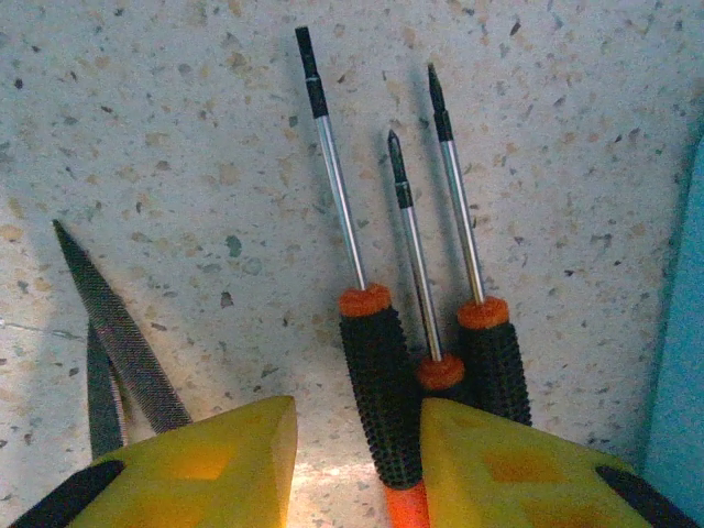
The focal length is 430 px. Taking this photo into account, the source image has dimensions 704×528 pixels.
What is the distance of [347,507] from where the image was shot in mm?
108

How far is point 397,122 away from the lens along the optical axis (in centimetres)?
8.9

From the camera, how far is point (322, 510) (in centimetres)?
10.7

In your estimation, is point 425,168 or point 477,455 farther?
point 425,168

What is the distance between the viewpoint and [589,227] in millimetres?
101

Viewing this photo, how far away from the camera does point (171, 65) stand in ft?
0.263

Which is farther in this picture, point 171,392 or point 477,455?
point 171,392

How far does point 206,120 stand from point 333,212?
0.102ft

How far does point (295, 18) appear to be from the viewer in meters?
0.082

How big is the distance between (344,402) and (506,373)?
0.122ft

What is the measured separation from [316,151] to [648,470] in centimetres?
12.1

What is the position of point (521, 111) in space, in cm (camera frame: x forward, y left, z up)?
(9.2, -3.7, 3.3)

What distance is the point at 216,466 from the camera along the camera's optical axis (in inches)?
2.83

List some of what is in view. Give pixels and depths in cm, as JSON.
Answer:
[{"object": "speckled table", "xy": [165, 132], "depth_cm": 8.3}]

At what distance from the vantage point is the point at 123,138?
0.268ft

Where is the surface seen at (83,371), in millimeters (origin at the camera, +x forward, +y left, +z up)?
(90, 57, -23)

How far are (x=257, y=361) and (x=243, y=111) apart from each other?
5.3 centimetres
